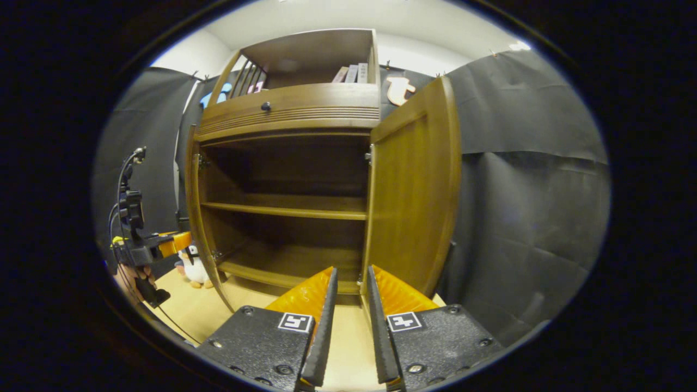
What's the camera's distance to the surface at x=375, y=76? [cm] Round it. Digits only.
37

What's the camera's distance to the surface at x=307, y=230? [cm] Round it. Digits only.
82

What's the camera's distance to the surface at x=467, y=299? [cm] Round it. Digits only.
69

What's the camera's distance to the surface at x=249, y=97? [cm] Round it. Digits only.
36

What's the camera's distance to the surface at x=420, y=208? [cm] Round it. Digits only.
18

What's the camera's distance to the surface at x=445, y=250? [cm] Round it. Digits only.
13

